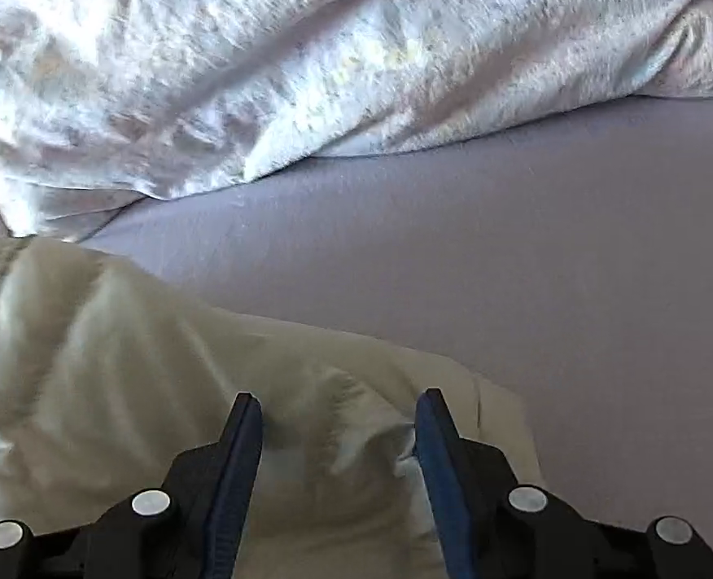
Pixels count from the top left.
Which is at a greater distance from the camera, the spot at pixel <349, 295> or the spot at pixel <477, 563>?
(A) the spot at pixel <349, 295> (B) the spot at pixel <477, 563>
A
Which is at a greater distance from the camera, the spot at pixel <566, 516> or the spot at pixel <181, 1>?
(A) the spot at pixel <566, 516> (B) the spot at pixel <181, 1>
B
What distance is the spot at pixel <662, 390> from the camera at?
(A) 0.095 m (B) 0.183 m
B
depth of the spot at pixel <483, 220>
(A) 0.452 m (B) 0.090 m (C) 0.154 m (D) 0.264 m
D
From the viewpoint of this shot, is the spot at pixel <697, 262> under 0.53 m away?
(A) Yes (B) No
A
How far apart, point to point, are the spot at pixel <349, 295> and the spot at pixel <483, 220>?
(A) 0.047 m (B) 0.083 m
B
